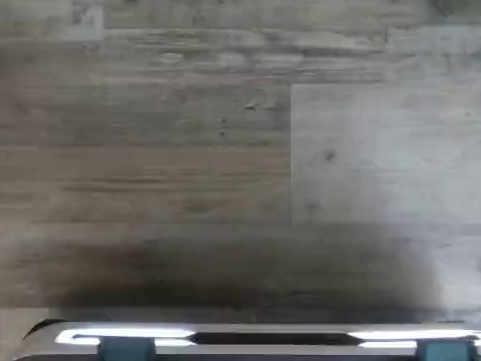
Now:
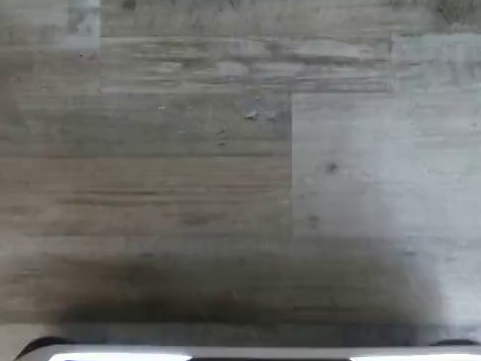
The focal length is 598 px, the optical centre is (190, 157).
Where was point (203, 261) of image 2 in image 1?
[204, 247]
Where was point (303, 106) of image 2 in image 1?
[302, 96]
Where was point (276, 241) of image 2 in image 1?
[275, 228]
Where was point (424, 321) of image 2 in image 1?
[420, 305]
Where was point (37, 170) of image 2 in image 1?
[42, 158]
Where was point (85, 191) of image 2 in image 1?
[88, 179]
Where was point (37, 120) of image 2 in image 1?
[42, 109]
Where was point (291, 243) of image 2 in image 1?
[290, 230]
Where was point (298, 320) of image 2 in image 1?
[296, 304]
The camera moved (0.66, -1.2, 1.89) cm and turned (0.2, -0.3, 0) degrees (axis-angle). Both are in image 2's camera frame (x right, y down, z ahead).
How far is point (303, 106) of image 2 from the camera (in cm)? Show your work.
Match in image 1: (302, 96)
Lens distortion: small
With the camera's turn undone = (302, 96) rotated by (-0.2, 0.3, 0) degrees = (305, 98)
Shift in y = 98 - 106 = -8 px, too small to triangulate
Depth by eye ≈ 77.1 cm
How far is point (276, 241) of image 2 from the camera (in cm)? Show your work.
Match in image 1: (275, 228)
Lens distortion: small
With the camera's turn undone = (275, 228) rotated by (-0.2, 0.3, 0) degrees = (278, 230)
Shift in y = 230 - 241 = -11 px
Pixels from centre = 230 - 157 = 73 px
Depth = (focal length × move down - pixels from centre × move ahead) / shift = (598 × (-1.2) - 73 × 1.89) / (-11) = (-717.6 - 137.97) / (-11) = -855.57 / (-11) = 77.8 cm
